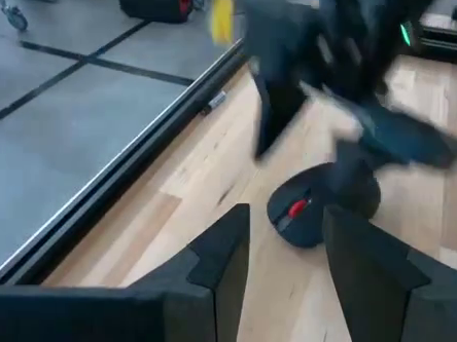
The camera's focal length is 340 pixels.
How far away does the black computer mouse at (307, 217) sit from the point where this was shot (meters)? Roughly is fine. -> Approximately 0.26 m
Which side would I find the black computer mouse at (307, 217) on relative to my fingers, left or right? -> Right
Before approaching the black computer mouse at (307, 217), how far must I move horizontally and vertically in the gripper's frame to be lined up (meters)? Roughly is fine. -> Right by 0.03 m; down by 0.08 m
